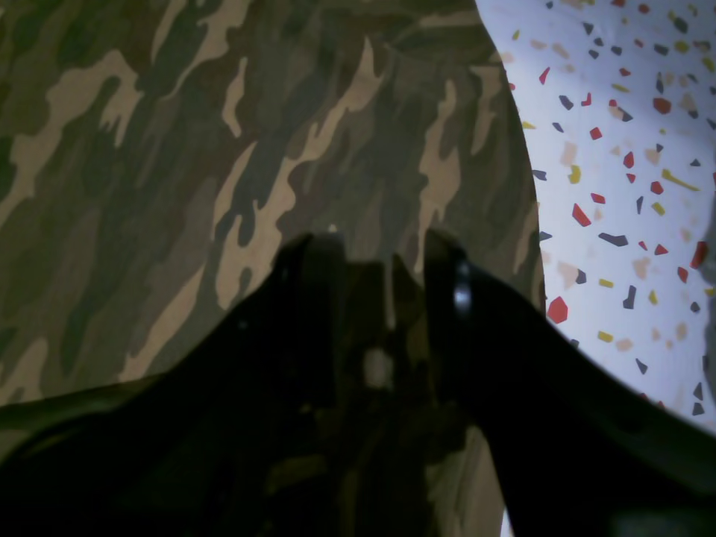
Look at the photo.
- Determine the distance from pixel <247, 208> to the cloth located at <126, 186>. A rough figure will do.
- Roughly 5 cm in a straight line.
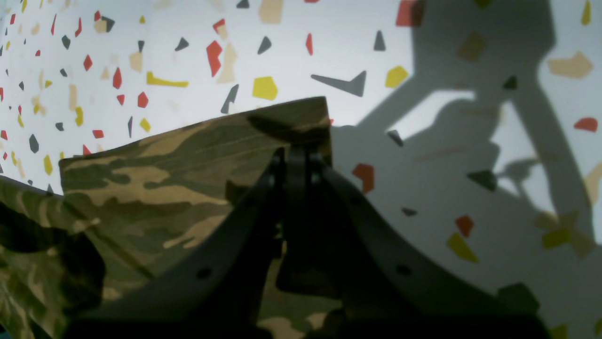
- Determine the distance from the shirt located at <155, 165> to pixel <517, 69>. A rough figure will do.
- Roughly 17 cm in a straight line.
